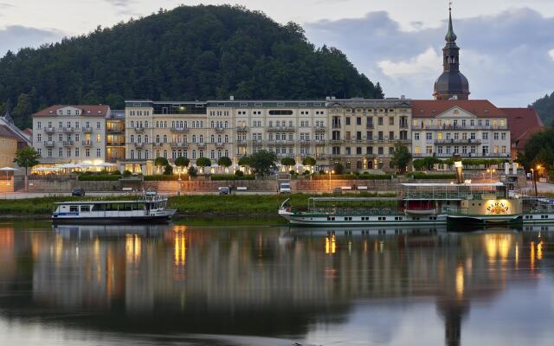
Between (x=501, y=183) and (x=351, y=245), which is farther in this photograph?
(x=501, y=183)

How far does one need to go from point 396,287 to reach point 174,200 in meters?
43.1

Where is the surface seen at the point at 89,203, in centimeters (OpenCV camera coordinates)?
(-1407, 231, 7044)

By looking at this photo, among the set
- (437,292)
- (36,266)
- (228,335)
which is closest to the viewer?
(228,335)

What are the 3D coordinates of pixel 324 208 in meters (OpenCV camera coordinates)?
(3.48, 2.65, 69.19)

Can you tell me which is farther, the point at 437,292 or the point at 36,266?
the point at 36,266

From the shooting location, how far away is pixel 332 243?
54.1 meters

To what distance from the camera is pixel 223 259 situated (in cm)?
4588

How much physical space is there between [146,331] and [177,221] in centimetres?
4165

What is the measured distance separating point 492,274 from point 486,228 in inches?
910

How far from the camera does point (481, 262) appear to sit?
45.1 metres

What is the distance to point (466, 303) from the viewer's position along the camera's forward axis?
34188mm

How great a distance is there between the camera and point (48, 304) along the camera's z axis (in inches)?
1347

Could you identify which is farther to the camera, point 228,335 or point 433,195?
point 433,195

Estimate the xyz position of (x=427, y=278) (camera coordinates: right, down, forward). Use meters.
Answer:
(6.36, 4.49, 39.75)

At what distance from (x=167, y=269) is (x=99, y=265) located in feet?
12.4

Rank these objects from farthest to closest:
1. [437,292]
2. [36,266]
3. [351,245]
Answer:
[351,245], [36,266], [437,292]

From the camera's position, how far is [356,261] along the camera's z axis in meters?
45.2

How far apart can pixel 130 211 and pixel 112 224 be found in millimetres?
1689

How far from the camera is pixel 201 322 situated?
1203 inches

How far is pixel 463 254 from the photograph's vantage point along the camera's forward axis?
4812 cm

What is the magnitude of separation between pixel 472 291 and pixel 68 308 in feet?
50.4

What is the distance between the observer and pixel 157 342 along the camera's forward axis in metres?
27.7
